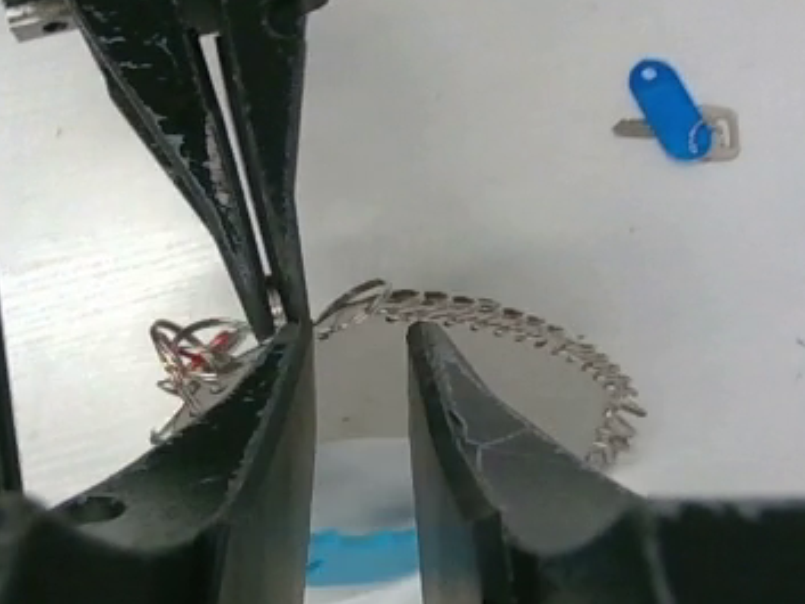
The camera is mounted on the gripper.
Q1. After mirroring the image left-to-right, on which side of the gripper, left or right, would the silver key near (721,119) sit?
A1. Left

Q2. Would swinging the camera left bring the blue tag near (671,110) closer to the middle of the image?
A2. No

